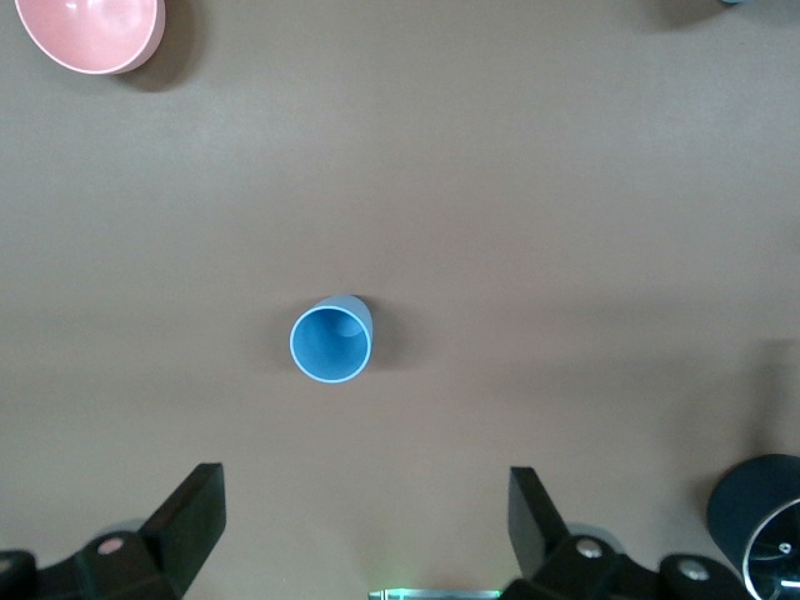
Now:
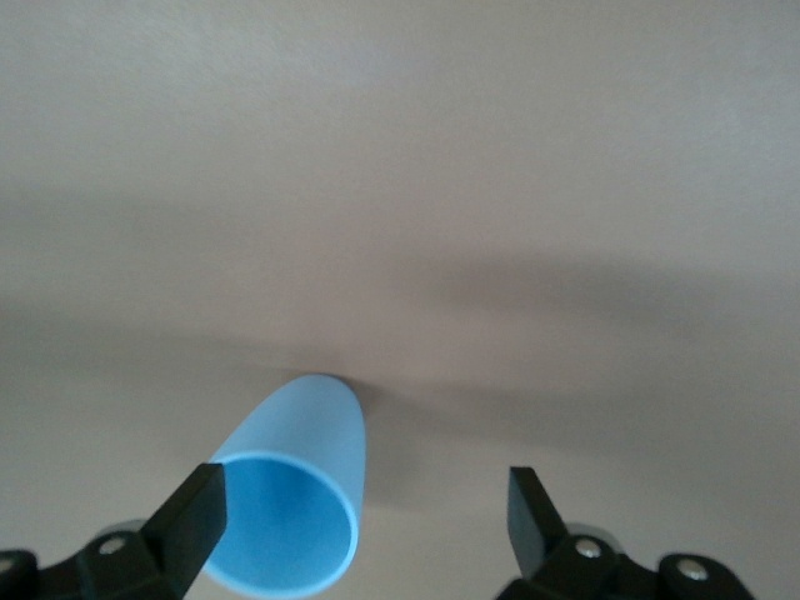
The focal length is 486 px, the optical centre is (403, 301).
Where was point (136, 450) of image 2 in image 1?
[249, 358]
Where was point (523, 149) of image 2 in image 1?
[426, 160]
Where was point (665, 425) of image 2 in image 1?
[536, 294]
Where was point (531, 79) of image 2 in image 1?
[423, 126]
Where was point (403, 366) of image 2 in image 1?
[387, 283]
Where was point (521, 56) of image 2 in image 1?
[416, 116]
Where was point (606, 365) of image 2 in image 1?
[495, 265]
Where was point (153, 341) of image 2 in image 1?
[253, 292]
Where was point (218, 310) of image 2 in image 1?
[286, 269]
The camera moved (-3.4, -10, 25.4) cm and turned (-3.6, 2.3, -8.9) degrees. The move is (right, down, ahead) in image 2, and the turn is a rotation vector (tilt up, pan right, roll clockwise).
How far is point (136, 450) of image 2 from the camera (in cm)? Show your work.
Same point in image 1: (249, 358)
Lens distortion: small
Without the rotation = (249, 358) rotated by (3.6, -2.3, 8.9) degrees = (223, 302)
Disparity in y = 302 - 450 = -148 px
Pixels from centre = 302 - 301 = 1 px
Depth = (focal length * move down - pixels from centre * move ahead) / disparity = (486 * (-10) - 1 * 25.4) / (-148) = (-4860 - 25.4) / (-148) = -4885.4 / (-148) = 33.0 cm
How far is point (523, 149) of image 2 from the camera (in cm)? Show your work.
Same point in image 1: (426, 160)
Lens distortion: small
Without the rotation = (426, 160) rotated by (3.6, -2.3, 8.9) degrees = (431, 131)
Disparity in x = 431 - 523 = -92 px
Pixels from centre = 431 - 403 = 28 px
Depth = (focal length * move right - pixels from centre * move ahead) / disparity = (486 * (-3.4) - 28 * 25.4) / (-92) = (-1652.4 - 711.2) / (-92) = -2363.6 / (-92) = 25.7 cm
